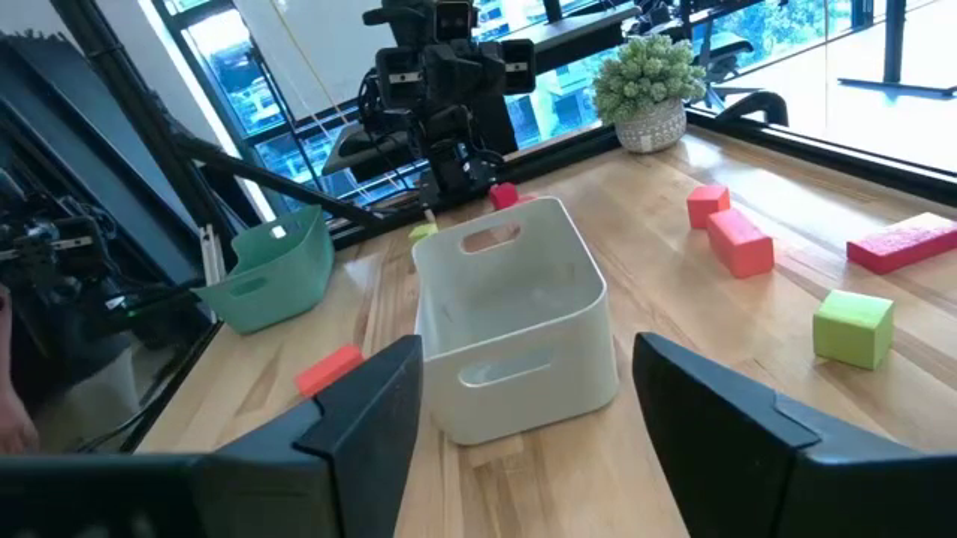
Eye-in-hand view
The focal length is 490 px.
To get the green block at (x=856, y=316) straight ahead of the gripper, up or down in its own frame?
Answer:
down
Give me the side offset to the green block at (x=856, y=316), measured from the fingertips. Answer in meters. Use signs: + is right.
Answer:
0.194
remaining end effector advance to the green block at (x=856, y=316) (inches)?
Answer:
5.7
